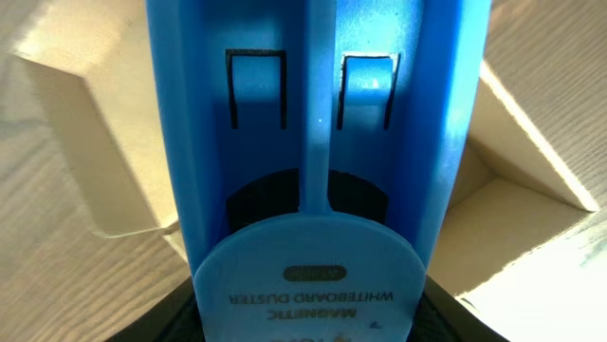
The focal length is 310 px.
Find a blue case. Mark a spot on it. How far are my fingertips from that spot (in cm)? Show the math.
Where the fingertips would meet: at (302, 280), depth ≈ 9.5 cm
Blue case: at (317, 89), depth ≈ 5.4 cm
Forward = object depth − fingertip depth = 5.4 − 9.5 = -4.1 cm
Right of the fingertips ≈ 0.3 cm
Down from the fingertips ≈ -4.8 cm
Total distance = √(forward² + right² + down²) = √((-4.1)² + 0.3² + (-4.8)²) = 6.3 cm
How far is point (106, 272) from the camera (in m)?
0.314
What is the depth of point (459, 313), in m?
0.064
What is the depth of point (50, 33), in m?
0.190
